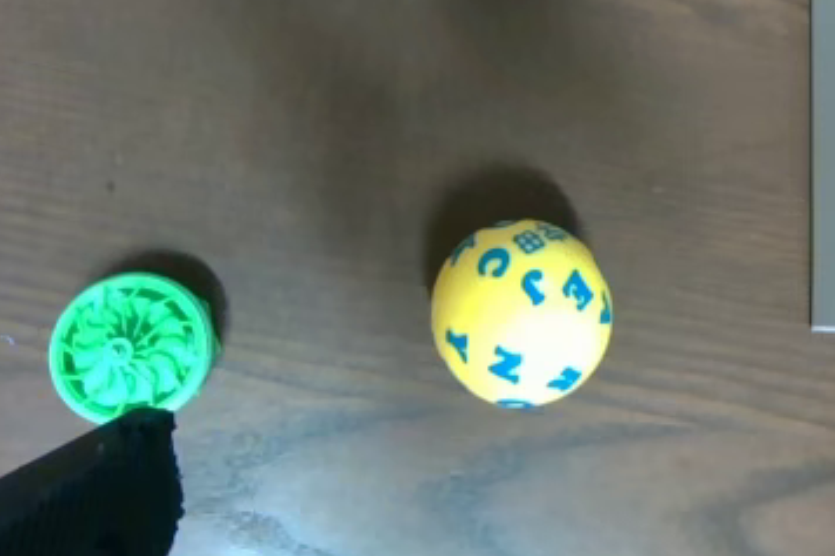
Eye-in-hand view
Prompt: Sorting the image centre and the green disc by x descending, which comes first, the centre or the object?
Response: The centre.

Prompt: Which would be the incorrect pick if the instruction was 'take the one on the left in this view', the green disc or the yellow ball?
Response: The yellow ball.

